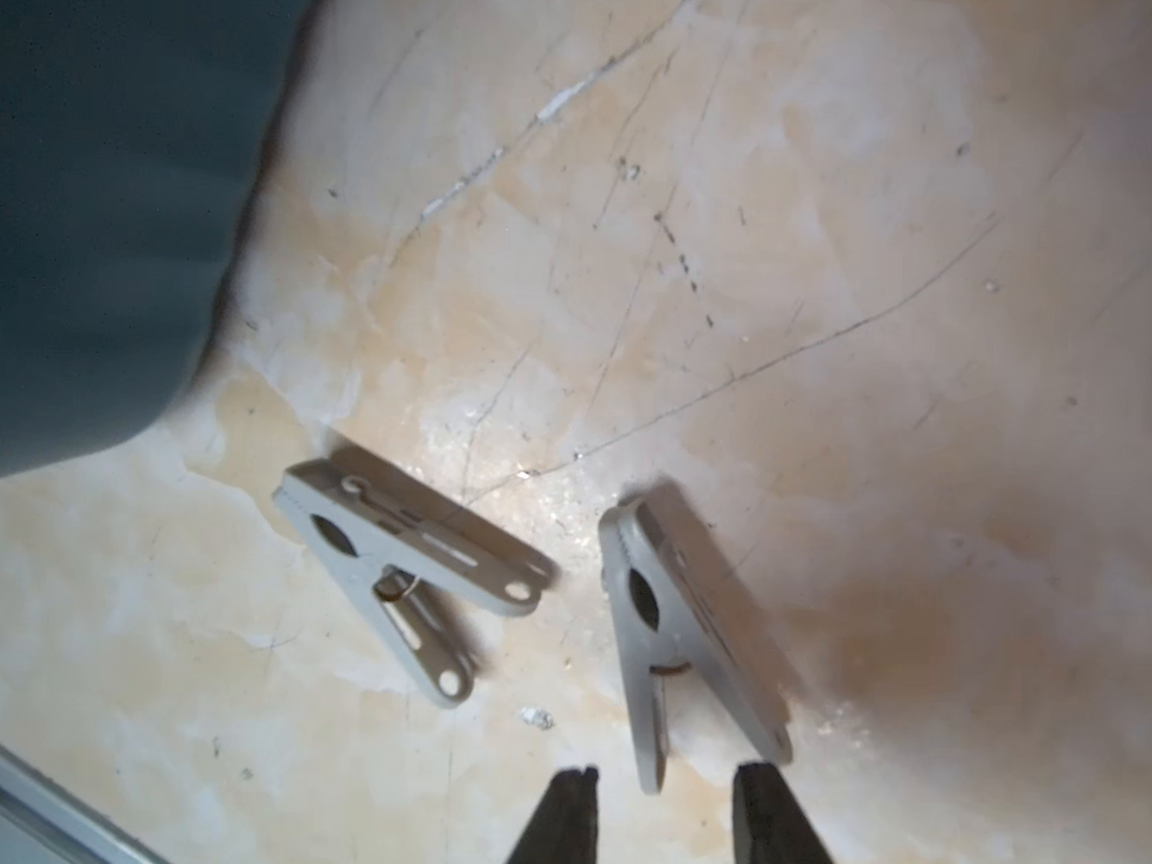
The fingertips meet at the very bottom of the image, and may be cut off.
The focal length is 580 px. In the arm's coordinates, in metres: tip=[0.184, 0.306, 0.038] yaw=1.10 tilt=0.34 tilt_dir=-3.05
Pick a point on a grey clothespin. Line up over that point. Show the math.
Grey clothespin: at (667, 633)
Spot straight below the gripper: (706, 718)
Gap right in the image ≈ -0.007 m
Gap up in the image ≈ 0.022 m
Image right, in the arm's axes = (cos(yaw), sin(yaw)) = (cos(1.10), sin(1.10)) = (0.454, 0.891)
Image up, in the arm's axes = (-sin(yaw), cos(yaw)) = (-0.891, 0.454)
Move = gap right * image right + gap up * image up = -0.007 * (0.454, 0.891) + 0.022 * (-0.891, 0.454) = (-0.023, 0.004) m
New position = tip + move = (0.184, 0.306) + (-0.023, 0.004) = (0.161, 0.310) m
Distance to move = sqrt((-0.023)^2 + 0.004^2) = 0.023 m
Already lined up (within 0.02 m)? 0.023 >= 0.02, so no
